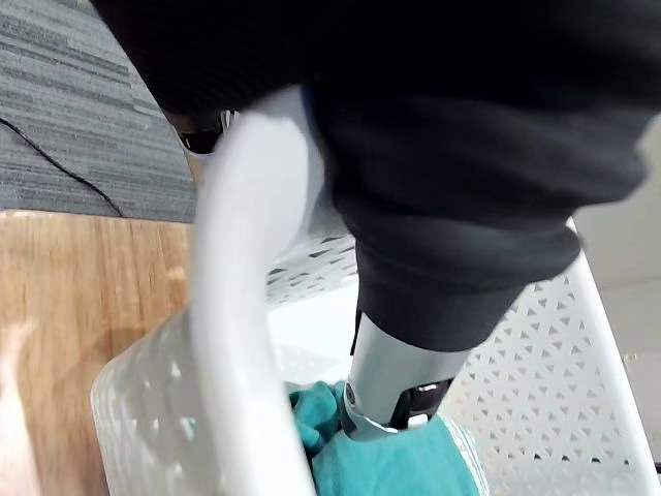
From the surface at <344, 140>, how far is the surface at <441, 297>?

They're about 1.4 inches apart.

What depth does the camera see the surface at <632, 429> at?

Approximately 7.6 inches.

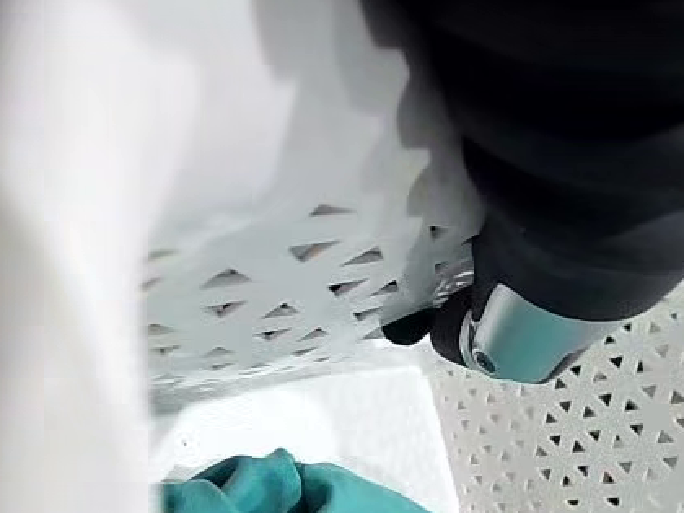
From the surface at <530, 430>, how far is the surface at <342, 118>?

They're about 9.0 inches apart.

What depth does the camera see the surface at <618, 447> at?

Approximately 8.3 inches.

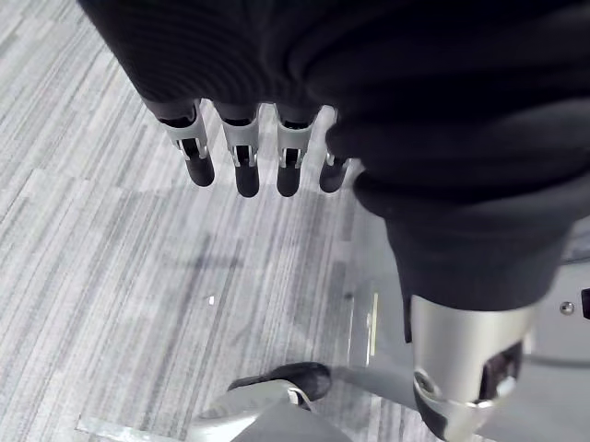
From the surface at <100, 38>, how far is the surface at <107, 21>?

They're about 38.2 inches apart.

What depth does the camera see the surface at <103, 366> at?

Approximately 19.4 inches.

